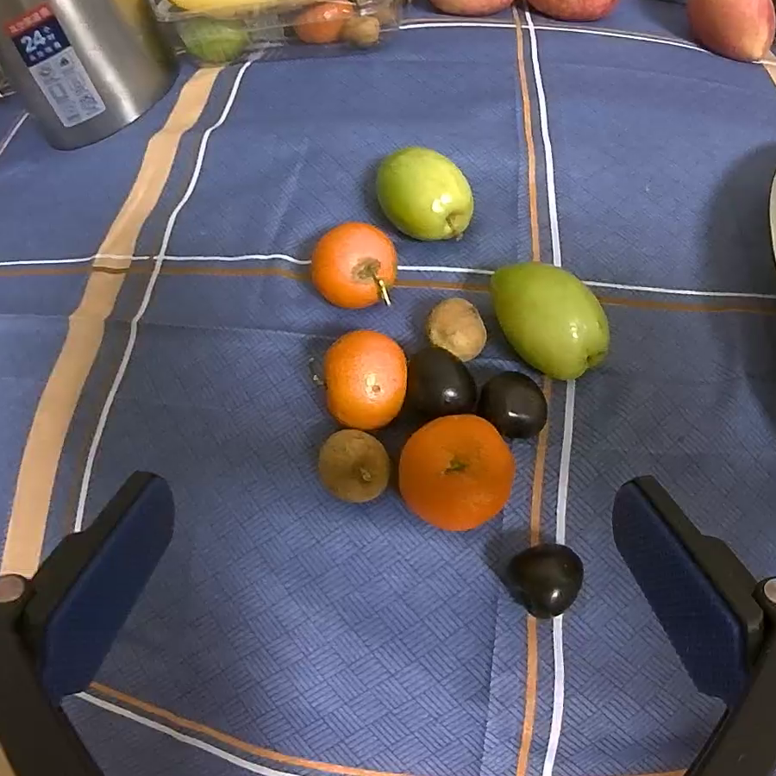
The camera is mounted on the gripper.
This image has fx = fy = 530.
Suppose a depth sensor's output is colored so far things are bright and near things are dark. Which of the brown fruit seen at (731, 15) or the kiwi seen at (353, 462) shows up brighter?
The brown fruit.
Which half of the photo should I crop off to remove the brown fruit seen at (731, 15), right or left?
Right.
Sweeping a ruler's edge top-to-bottom across the picture, which object does it meet first, the brown fruit seen at (731, 15) or the kiwi?
The brown fruit.
If a detector's box slid from the brown fruit seen at (731, 15) onto the kiwi by mistake, did it slide left or right?
Left.
Holding which one near the lens would still let the robot see more of the scene, the brown fruit seen at (731, 15) or the kiwi?
The kiwi.
A curtain is raised over the photo from its bottom edge. Which of the brown fruit seen at (731, 15) or the kiwi gets covered first?
The kiwi.
